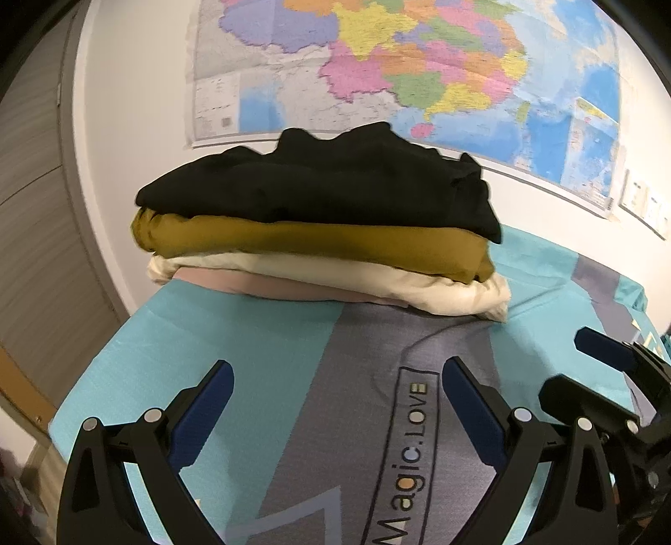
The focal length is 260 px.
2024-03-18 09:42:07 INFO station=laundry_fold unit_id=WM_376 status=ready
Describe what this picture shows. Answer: A stack of folded fabric items sits on a teal and grey sheet in front of a white wall with a colourful map, with dark robot grippers in the foreground.
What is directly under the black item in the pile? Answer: A mustard-coloured folded item
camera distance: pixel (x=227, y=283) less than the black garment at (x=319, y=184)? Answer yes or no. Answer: no
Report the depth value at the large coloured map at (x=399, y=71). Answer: ~31.2 centimetres
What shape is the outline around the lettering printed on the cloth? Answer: The outline is a long, narrow rectangle.
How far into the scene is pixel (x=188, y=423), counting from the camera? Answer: ~6.3 centimetres
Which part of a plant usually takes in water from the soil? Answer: The roots usually take in water from the soil.
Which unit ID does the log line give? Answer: The log line gives the unit ID WM_376.
